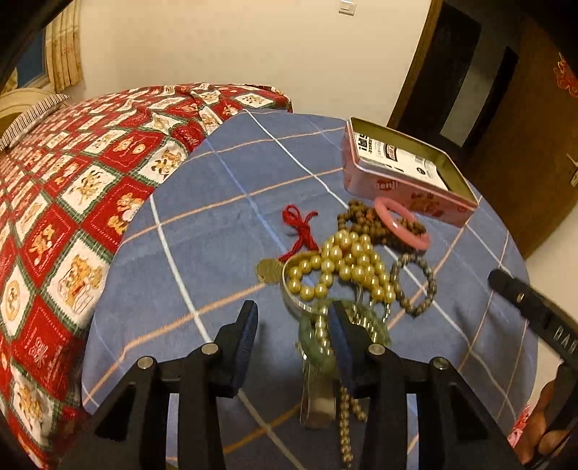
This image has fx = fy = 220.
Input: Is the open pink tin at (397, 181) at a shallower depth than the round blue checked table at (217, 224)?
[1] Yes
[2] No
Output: [2] No
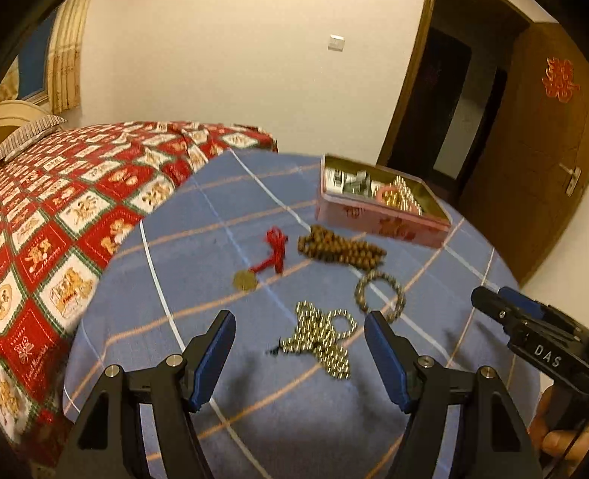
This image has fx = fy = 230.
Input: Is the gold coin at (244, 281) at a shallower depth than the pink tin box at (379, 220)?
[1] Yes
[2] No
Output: [1] Yes
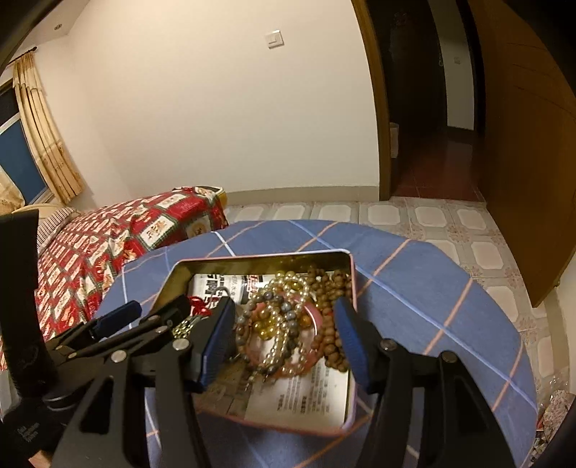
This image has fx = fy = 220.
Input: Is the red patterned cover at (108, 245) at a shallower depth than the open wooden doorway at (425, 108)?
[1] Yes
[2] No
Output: [1] Yes
